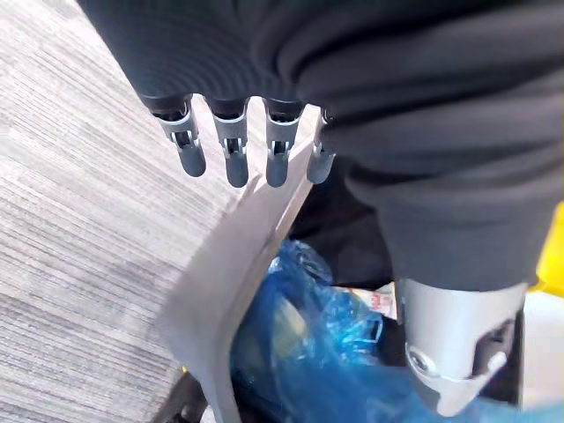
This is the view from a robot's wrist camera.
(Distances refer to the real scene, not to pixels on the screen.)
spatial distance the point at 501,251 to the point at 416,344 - 4.9 centimetres
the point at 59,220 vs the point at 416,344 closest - the point at 416,344
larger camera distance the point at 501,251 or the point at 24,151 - the point at 24,151
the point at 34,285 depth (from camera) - 39.0 centimetres
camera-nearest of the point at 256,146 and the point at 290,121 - the point at 290,121
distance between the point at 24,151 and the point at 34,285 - 20.8 centimetres
